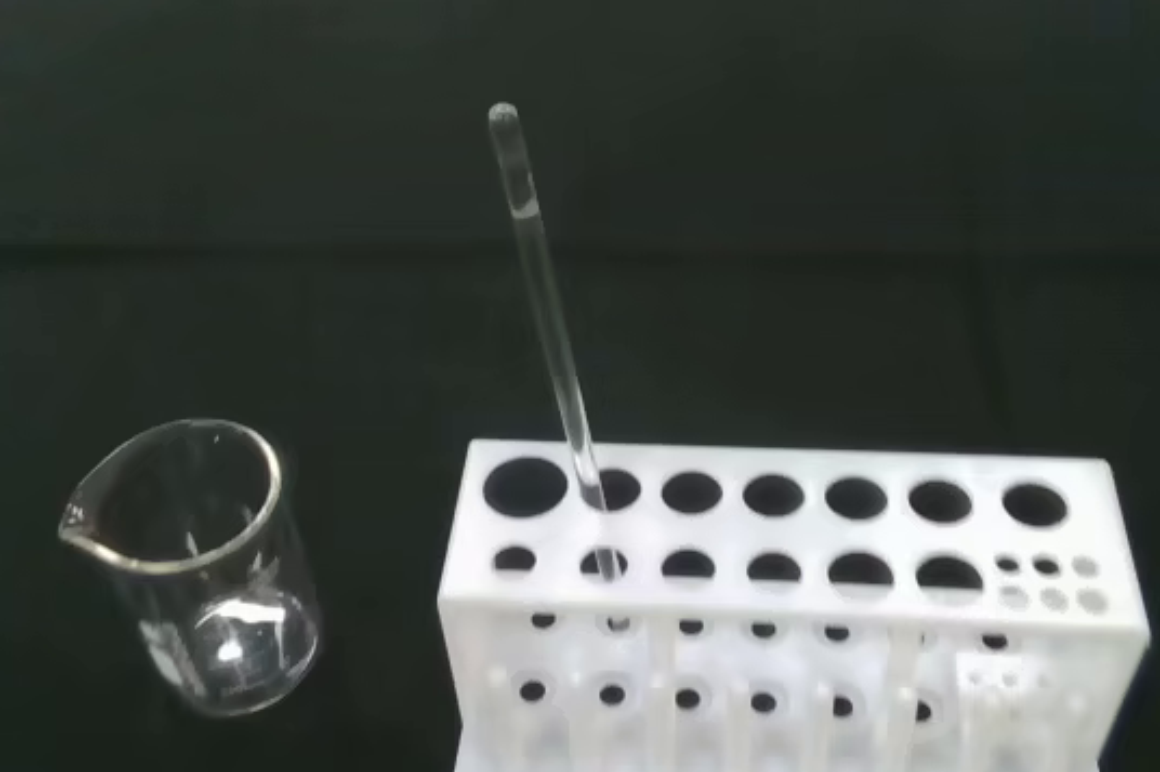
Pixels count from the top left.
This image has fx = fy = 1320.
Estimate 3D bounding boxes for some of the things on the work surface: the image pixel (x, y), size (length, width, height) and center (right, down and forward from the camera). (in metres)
- clear glass beaker: [189, 520]; [0.072, 0.069, 0.096]; [-0.137, 0.070, 0.498] m

